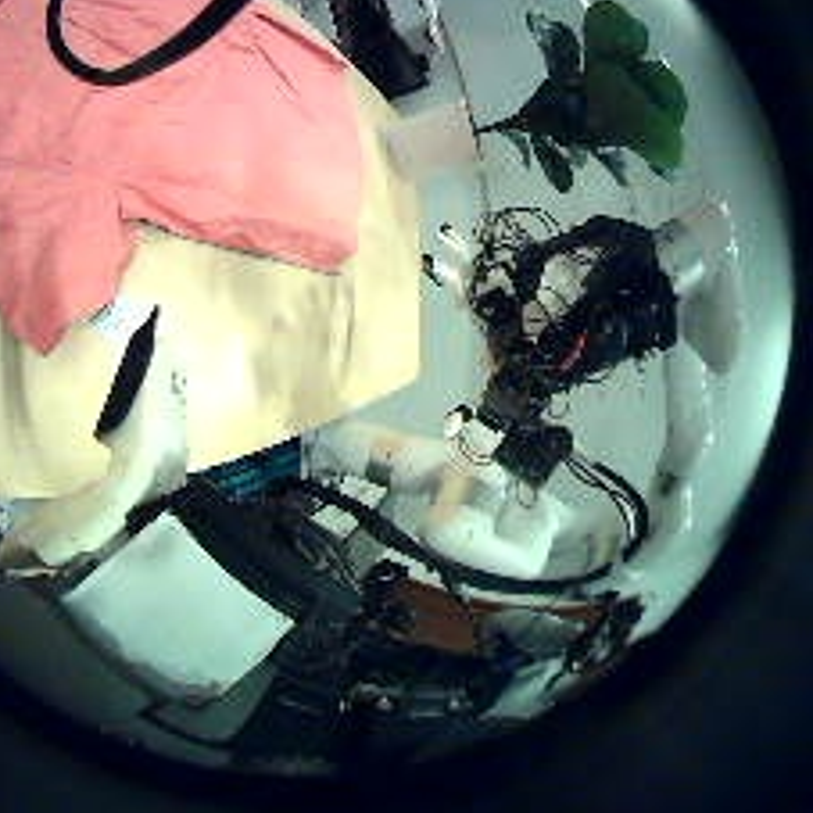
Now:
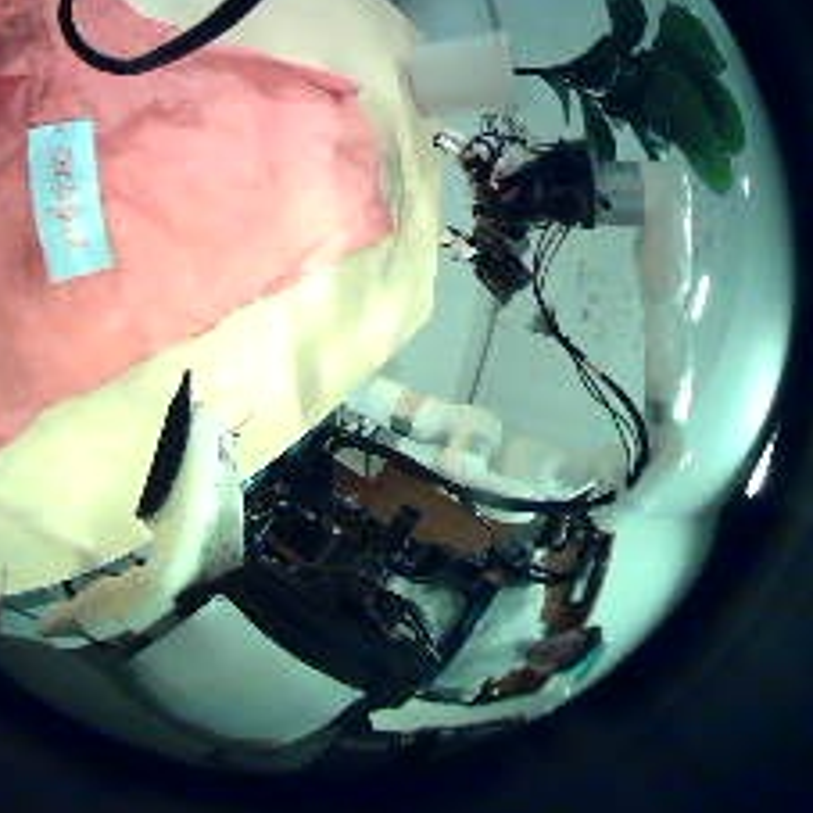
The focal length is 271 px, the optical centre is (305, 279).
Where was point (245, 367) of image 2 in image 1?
[192, 309]
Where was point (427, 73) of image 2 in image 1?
[403, 142]
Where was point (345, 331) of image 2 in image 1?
[313, 338]
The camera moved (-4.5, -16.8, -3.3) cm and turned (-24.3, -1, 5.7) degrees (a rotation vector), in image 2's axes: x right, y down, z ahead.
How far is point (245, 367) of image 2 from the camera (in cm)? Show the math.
In image 1: (192, 309)
Lens distortion: small
With the camera's turn undone = (192, 309) rotated by (24.3, 1, -5.7) degrees = (191, 203)
Disparity in y = 203 - 367 = -164 px
Pixels from centre = 203 - 279 = -76 px
Depth = (focal length * move down - pixels from centre * move ahead) / disparity = (271 * (-16.8) - (-76) * (-3.3)) / (-164) = (-4552.8 - 250.8) / (-164) = -4803.6 / (-164) = 29.3 cm
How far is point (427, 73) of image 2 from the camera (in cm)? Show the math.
In image 1: (403, 142)
Lens distortion: too large to triangulate
Estimated depth: about 42.8 cm
